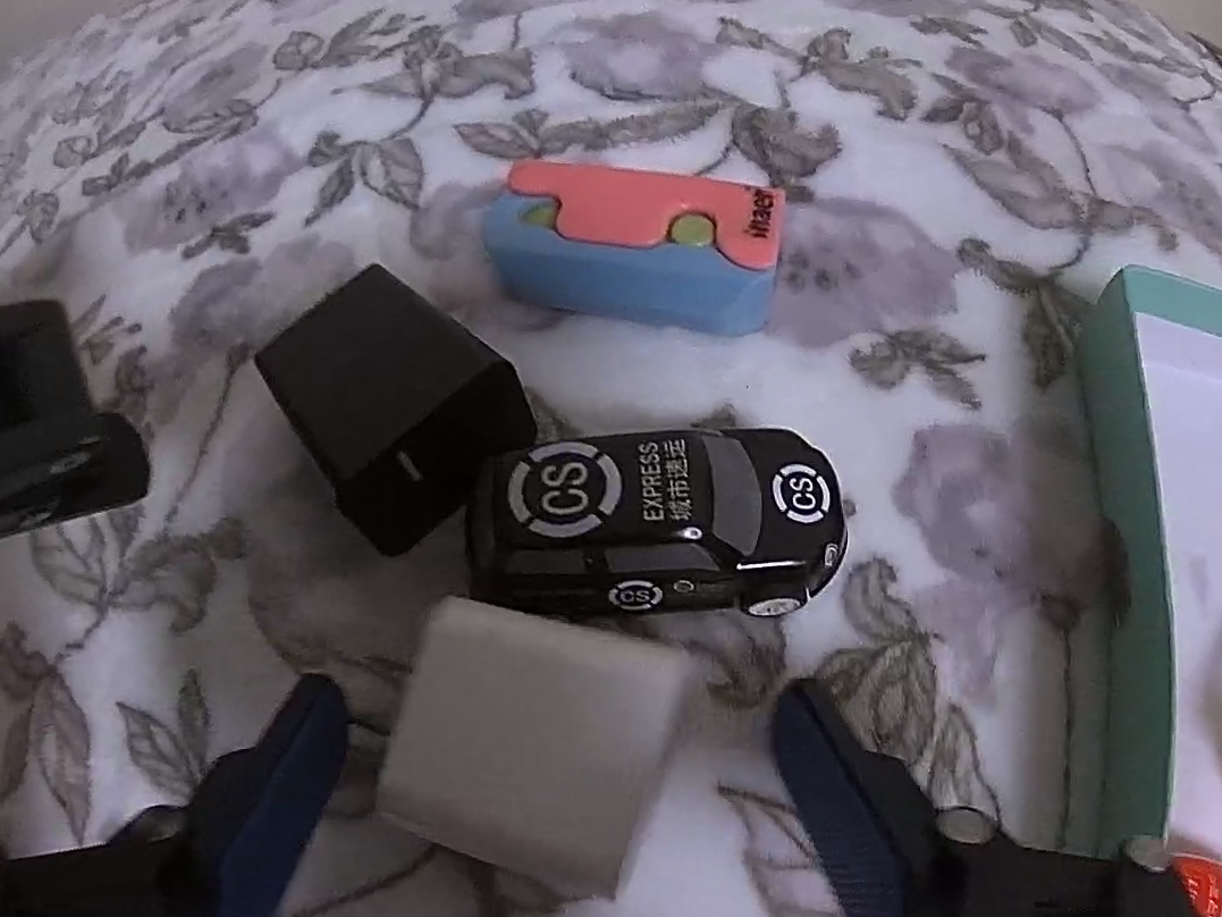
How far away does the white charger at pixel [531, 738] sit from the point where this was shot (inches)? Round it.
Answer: around 4 in
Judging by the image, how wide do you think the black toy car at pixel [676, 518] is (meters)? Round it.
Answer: around 0.03 m
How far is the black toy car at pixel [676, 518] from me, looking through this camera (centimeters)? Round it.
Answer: around 11 cm
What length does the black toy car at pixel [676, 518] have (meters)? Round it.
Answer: around 0.07 m
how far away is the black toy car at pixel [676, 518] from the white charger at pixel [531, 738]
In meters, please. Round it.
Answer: around 0.04 m
